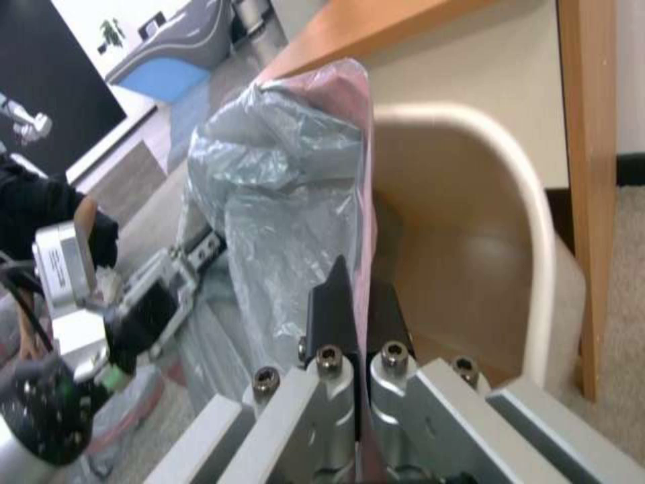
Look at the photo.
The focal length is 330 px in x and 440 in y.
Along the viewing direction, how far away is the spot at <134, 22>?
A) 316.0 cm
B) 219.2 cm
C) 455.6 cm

C

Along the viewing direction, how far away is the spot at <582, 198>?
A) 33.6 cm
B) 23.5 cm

A

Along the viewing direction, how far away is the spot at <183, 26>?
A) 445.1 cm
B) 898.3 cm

A

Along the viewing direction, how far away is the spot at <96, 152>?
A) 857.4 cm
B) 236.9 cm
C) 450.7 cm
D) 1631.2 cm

C

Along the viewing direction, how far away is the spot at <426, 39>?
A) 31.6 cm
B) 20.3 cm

A

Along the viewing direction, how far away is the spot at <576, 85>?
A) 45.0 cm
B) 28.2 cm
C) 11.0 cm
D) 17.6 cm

B

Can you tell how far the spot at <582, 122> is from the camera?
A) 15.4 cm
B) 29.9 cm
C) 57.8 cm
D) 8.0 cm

B

